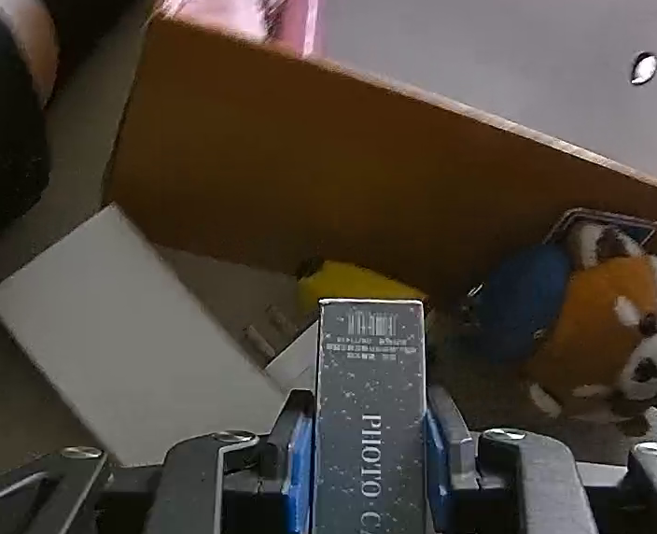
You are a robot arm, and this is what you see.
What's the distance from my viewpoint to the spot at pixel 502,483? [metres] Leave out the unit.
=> 0.100
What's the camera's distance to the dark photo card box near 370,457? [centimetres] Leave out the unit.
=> 12.4
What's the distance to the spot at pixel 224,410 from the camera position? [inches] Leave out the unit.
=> 9.4
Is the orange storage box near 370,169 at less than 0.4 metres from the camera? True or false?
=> true
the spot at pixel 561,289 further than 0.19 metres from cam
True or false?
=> true
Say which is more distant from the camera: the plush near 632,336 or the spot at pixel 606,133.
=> spot at pixel 606,133
